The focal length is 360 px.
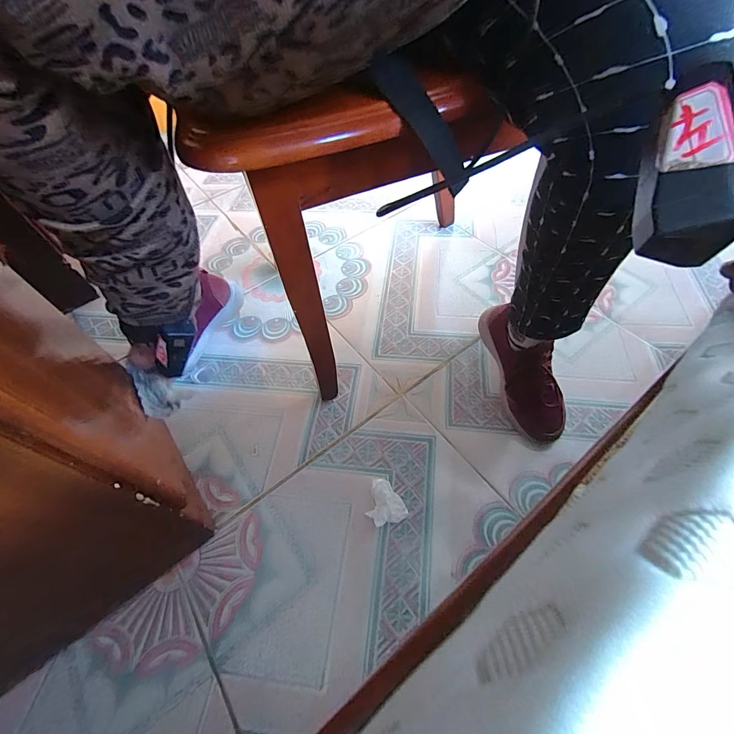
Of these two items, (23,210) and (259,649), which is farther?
(259,649)

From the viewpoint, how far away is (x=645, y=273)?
0.691m

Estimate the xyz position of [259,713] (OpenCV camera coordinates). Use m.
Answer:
(-0.115, 0.376, 0.402)

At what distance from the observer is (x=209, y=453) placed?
1.889ft

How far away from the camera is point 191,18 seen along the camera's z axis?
0.165 m

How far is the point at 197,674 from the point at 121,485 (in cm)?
26.0

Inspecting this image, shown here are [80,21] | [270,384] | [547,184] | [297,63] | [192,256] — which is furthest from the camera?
[270,384]

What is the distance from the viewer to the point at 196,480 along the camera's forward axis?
54.9cm

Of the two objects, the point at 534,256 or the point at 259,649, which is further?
the point at 259,649

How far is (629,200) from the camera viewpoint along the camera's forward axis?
0.280m

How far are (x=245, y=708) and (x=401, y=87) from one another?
24.57 inches

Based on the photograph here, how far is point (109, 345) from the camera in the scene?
73.9 cm

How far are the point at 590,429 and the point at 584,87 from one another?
1.504ft

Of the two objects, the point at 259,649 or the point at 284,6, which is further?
the point at 259,649

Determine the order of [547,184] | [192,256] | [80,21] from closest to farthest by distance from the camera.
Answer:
1. [80,21]
2. [547,184]
3. [192,256]

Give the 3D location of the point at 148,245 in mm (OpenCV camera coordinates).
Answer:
(-180, -100, 305)

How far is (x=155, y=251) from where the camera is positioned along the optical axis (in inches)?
12.39

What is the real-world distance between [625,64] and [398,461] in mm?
479

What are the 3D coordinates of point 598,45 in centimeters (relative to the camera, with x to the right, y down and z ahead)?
(15.1, -21.0, 22.7)

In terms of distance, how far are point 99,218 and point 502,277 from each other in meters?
0.667

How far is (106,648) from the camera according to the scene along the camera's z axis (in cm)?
44.9

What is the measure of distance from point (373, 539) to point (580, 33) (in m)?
0.535

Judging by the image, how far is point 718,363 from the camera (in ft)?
0.397
